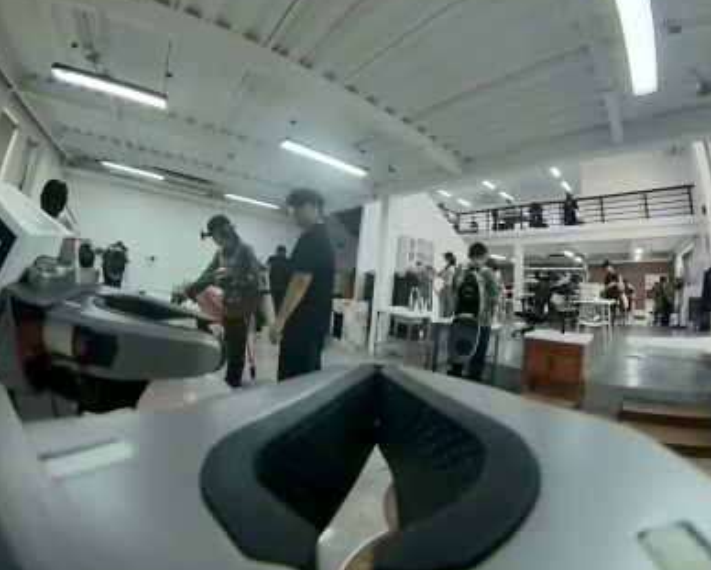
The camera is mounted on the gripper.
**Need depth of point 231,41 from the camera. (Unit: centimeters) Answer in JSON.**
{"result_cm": 152}

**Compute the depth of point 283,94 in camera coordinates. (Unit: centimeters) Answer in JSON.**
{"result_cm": 231}

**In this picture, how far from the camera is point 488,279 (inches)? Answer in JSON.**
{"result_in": 103}

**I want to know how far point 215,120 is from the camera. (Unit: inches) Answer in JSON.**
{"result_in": 116}

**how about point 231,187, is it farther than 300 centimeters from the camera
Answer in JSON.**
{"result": true}

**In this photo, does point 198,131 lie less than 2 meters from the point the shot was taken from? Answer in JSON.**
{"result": false}

